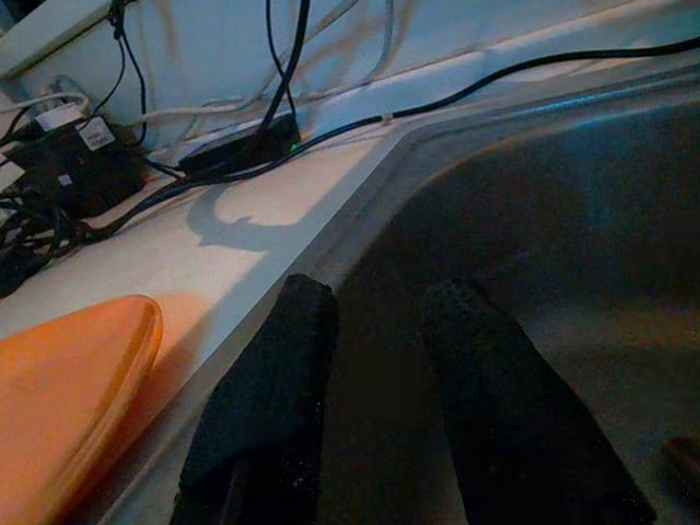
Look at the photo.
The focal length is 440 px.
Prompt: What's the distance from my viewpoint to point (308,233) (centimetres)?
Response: ~27.3 centimetres

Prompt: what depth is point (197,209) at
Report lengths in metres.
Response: ~0.416 metres

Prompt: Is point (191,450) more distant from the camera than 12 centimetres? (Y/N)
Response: N

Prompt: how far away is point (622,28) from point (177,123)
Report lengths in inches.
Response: ~18.9 inches

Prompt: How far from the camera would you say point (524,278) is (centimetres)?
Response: ~31.9 centimetres

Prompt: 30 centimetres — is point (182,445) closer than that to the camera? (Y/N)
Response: Y

